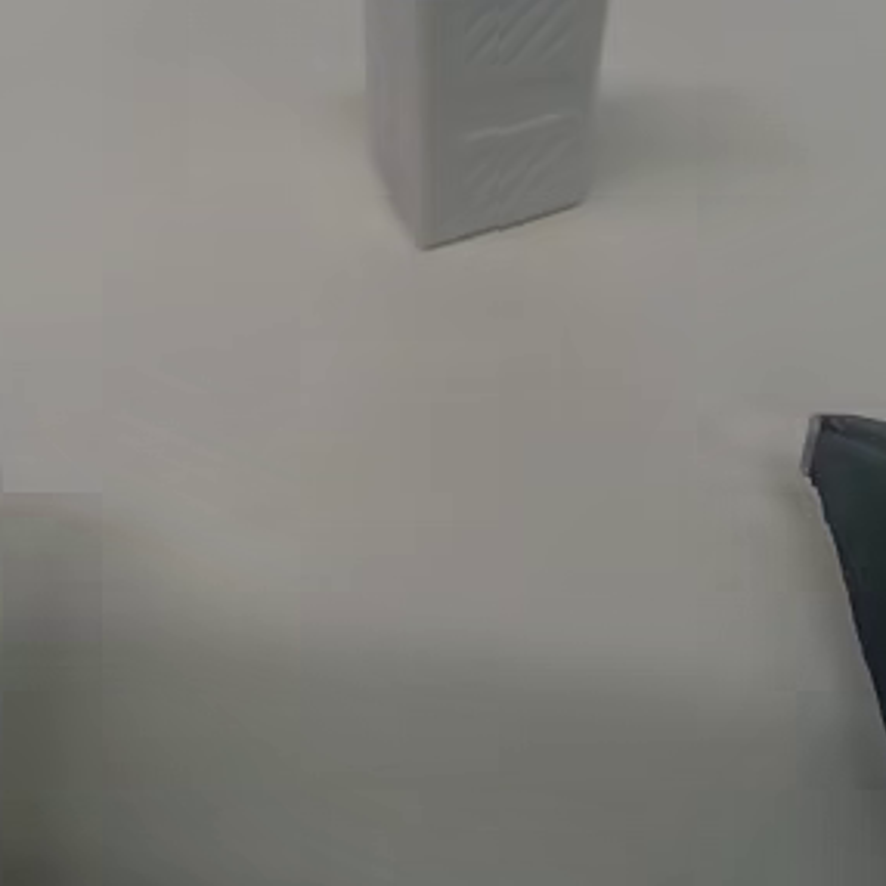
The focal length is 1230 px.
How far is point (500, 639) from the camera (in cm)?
10.2
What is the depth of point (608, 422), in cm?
11.6
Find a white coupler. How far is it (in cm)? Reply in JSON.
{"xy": [491, 54], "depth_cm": 10.9}
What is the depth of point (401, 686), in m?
0.100
